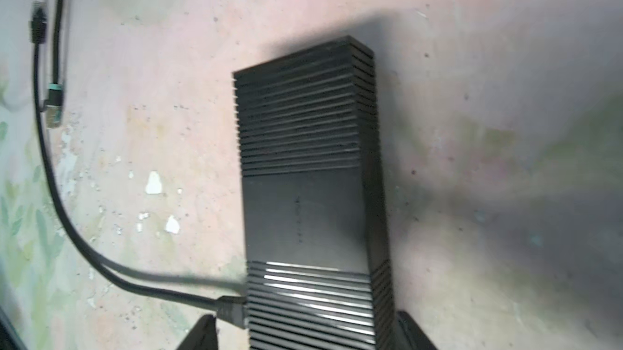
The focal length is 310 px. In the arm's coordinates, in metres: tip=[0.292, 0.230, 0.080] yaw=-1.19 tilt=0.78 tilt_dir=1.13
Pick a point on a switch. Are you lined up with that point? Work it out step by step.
Switch: at (309, 196)
Where the gripper would land if it went straight down: (347, 291)
Gap right in the image ~ -0.017 m
Gap up in the image ~ 0.035 m
Image right, in the arm's axes = (cos(yaw), sin(yaw)) = (cos(-1.19), sin(-1.19)) = (0.372, -0.928)
Image up, in the arm's axes = (-sin(yaw), cos(yaw)) = (0.928, 0.372)
Move = gap right * image right + gap up * image up = -0.017 * (0.372, -0.928) + 0.035 * (0.928, 0.372) = (0.026, 0.029) m
Target = tip + move = (0.292, 0.230) + (0.026, 0.029) = (0.318, 0.259) m
Distance to move = sqrt(0.026**2 + 0.029**2) = 0.039 m
Lined up (within 0.02 m)? 0.039 >= 0.02, so no
